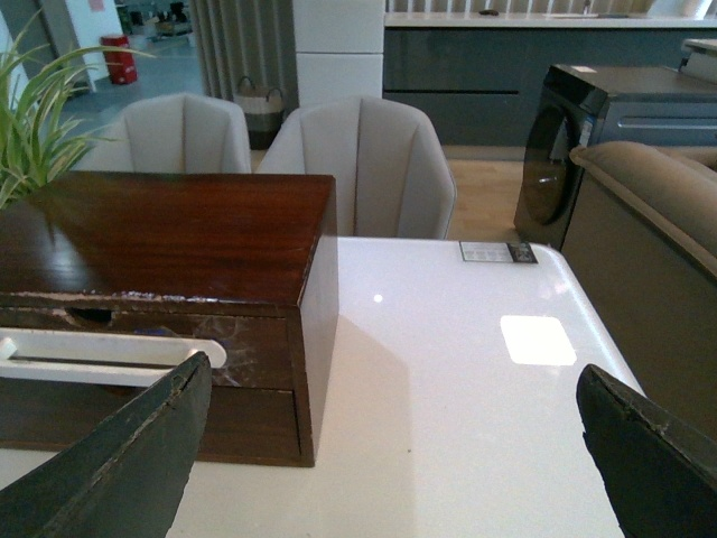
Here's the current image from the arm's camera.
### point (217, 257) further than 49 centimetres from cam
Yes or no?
No

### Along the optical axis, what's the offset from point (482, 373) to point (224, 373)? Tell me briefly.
Roughly -20.5 centimetres.

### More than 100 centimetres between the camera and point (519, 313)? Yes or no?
No

